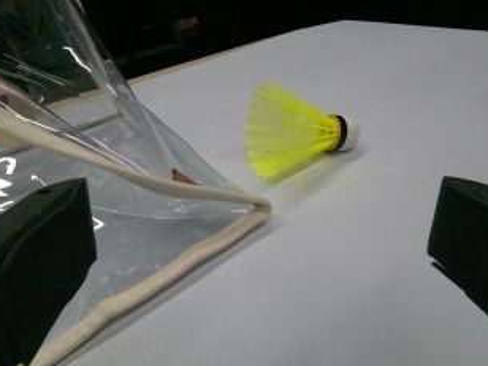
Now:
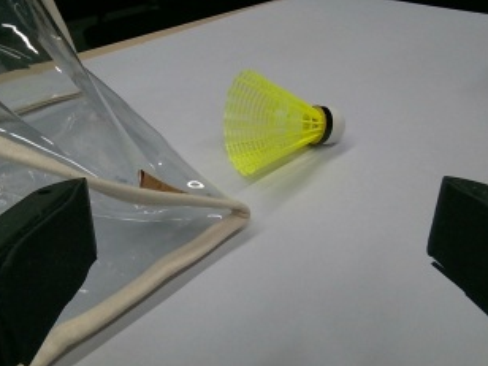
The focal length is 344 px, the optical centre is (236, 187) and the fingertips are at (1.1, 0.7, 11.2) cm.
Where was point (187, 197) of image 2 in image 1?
[214, 190]
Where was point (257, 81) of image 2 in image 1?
[276, 94]
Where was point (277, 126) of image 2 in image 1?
[296, 133]
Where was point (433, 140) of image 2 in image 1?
[444, 145]
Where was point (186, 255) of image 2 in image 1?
[213, 244]
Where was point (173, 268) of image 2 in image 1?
[201, 254]
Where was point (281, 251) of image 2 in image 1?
[300, 241]
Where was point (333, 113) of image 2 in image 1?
[347, 121]
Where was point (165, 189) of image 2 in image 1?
[195, 184]
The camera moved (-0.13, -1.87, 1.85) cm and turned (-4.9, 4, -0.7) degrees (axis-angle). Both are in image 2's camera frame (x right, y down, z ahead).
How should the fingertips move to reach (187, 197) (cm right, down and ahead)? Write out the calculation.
Match in image 1: (214, 190)
Lens distortion: small
With the camera's turn undone = (214, 190) rotated by (4.9, -4, 0.7) degrees = (190, 160)
Disparity in y = 160 - 197 = -37 px
Pixels from centre = 160 - 187 = -27 px
Depth = (focal length × move down - pixels from centre × move ahead) / disparity = (344 × (-1.87) - (-27) × 1.85) / (-37) = (-643.28 - (-49.95)) / (-37) = -593.33 / (-37) = 16.0 cm
Right of the camera = (x - centre x) × depth / focal length = (187 - 236) × 16.0 / 344 = -2.3 cm
Down from the camera = (y - centre y) × depth / focal length = (197 - 187) × 16.0 / 344 = 0.5 cm
Offset = (right, down, depth) - fingertips = (-2.3, 0.5, 16.0) - (1.1, 0.7, 11.2) = (-3.4, -0.2, 4.8) cm
Between the fingers? no
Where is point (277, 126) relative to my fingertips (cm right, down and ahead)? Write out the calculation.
Match in image 1: (296, 133)
Lens distortion: small
With the camera's turn undone = (296, 133) rotated by (4.9, -4, 0.7) degrees = (273, 104)
Disparity in y = 104 - 126 = -22 px
Pixels from centre = 104 - 187 = -83 px
Depth = (focal length × move down - pixels from centre × move ahead) / disparity = (344 × (-1.87) - (-83) × 1.85) / (-22) = (-643.28 - (-153.55)) / (-22) = -489.73 / (-22) = 22.3 cm
Right of the camera = (x - centre x) × depth / focal length = (277 - 236) × 22.3 / 344 = 2.7 cm
Down from the camera = (y - centre y) × depth / focal length = (126 - 187) × 22.3 / 344 = -4.0 cm
Offset = (right, down, depth) - fingertips = (2.7, -4.0, 22.3) - (1.1, 0.7, 11.2) = (1.6, -4.7, 11.1) cm
Between the fingers? no
